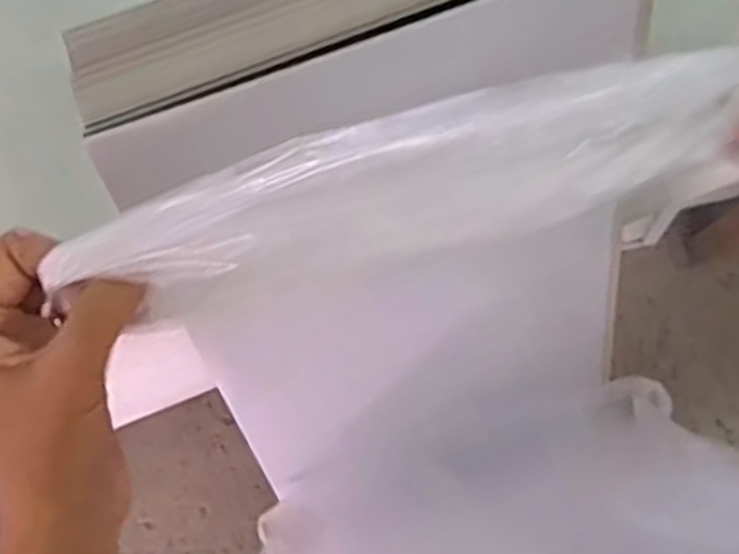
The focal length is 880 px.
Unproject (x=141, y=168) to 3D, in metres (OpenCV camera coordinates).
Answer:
(-0.095, -0.044, 0.374)

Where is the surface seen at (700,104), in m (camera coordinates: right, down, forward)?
(0.120, -0.061, 0.326)

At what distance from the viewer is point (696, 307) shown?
127.0cm

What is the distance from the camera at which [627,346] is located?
1257 millimetres

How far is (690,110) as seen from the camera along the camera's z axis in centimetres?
32.5

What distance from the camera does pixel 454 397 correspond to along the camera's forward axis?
1.692 ft

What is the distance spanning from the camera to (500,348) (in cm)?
52.5

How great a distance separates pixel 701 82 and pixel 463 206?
9.6 centimetres

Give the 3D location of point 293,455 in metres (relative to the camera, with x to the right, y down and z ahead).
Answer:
(-0.045, 0.109, 0.522)

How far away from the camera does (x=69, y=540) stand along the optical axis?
1.016 ft

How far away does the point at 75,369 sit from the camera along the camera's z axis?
30.9 cm

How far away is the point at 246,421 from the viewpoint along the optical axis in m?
0.522

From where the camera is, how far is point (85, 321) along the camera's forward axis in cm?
31.6
